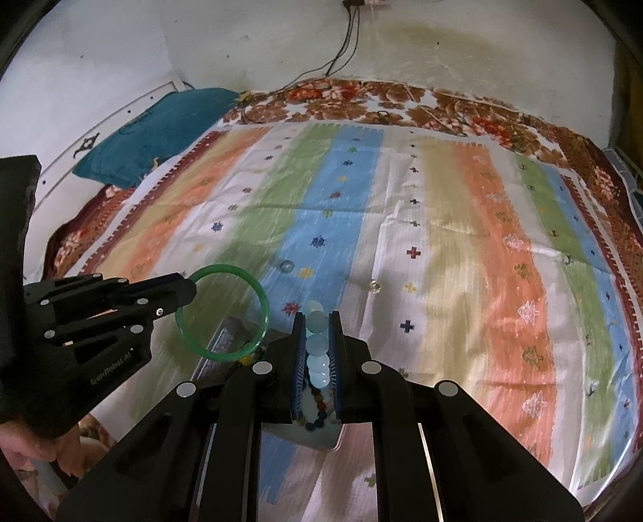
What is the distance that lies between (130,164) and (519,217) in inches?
40.40

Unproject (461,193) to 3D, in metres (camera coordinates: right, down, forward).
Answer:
(0.269, -0.132, 0.404)

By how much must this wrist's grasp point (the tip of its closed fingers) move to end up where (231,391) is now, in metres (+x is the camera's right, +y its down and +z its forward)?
(-0.028, 0.002, -0.066)

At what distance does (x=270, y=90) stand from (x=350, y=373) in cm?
111.2

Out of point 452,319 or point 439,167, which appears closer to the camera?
point 452,319

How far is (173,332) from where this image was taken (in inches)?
10.86

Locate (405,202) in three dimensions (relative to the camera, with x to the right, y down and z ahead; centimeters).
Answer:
(14.5, -10.3, 39.6)

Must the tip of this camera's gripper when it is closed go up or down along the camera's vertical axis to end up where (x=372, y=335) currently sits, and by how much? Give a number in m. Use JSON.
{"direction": "down", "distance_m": 0.046}

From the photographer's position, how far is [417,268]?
0.312m

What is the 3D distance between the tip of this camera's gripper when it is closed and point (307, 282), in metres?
0.195

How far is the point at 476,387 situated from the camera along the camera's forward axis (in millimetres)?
203

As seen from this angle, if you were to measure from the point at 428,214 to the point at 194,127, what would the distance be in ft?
2.660

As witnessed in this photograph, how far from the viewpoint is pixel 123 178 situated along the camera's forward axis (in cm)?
56.8

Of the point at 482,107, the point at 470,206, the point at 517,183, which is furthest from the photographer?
the point at 482,107

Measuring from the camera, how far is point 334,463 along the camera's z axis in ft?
0.578

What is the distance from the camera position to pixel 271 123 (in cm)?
70.2

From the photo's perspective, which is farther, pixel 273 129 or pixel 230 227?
pixel 273 129

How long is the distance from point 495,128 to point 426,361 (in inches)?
30.24

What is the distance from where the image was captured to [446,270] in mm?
304

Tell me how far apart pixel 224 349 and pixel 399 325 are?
19.3 centimetres

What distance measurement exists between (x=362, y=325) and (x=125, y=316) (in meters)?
0.237

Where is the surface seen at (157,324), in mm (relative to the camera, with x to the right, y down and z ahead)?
(-227, 87, 283)

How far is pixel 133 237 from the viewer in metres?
0.425

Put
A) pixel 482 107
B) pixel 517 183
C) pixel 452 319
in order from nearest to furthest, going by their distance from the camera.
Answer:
pixel 452 319, pixel 517 183, pixel 482 107

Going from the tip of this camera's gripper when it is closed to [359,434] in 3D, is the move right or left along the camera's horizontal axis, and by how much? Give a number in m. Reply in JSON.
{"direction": "right", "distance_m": 0.036}

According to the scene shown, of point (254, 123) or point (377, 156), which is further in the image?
point (254, 123)

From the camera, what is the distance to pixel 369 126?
61.7cm
